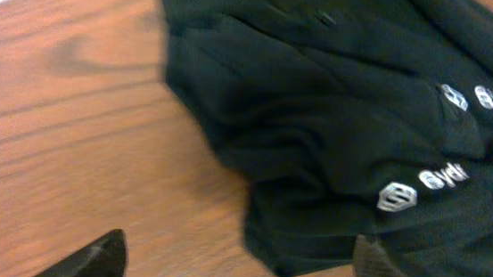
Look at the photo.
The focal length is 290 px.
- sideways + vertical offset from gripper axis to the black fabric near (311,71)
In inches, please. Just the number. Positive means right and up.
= 1.8, 1.5
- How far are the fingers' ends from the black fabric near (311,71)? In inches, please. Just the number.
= 5.4
